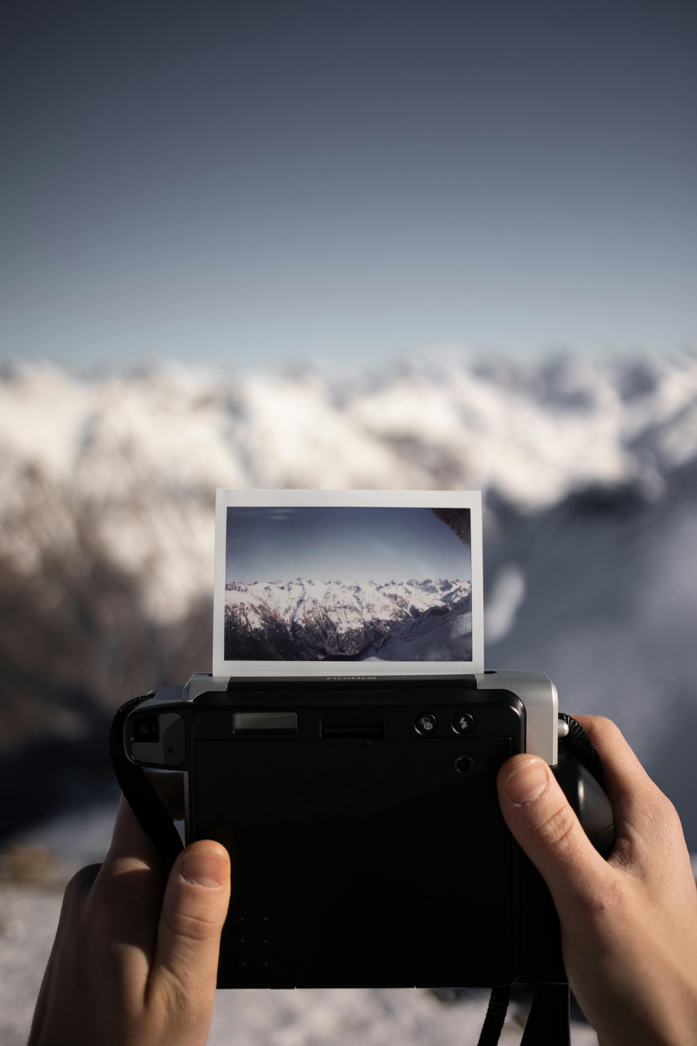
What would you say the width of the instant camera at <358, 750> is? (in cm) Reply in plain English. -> About 16.8 cm.
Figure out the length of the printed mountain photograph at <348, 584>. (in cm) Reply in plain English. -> close to 10.2 cm
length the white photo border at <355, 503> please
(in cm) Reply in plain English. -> About 11.1 cm, I think.
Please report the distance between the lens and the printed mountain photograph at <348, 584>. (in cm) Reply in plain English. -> The depth is 31.2 cm.
